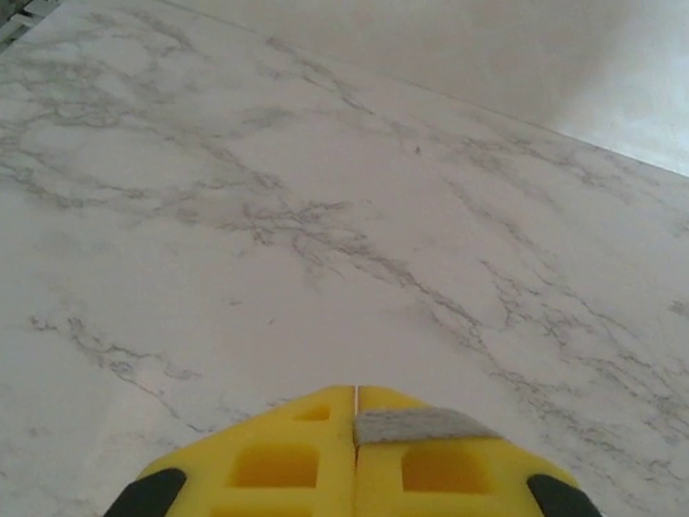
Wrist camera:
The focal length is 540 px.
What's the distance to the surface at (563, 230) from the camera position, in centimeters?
42.8 cm

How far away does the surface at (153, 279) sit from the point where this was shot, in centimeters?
32.6 cm

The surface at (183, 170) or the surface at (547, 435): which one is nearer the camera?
the surface at (547, 435)

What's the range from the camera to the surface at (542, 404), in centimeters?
33.4 cm

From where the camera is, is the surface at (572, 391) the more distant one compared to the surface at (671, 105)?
no

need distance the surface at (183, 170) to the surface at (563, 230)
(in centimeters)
29.8 cm

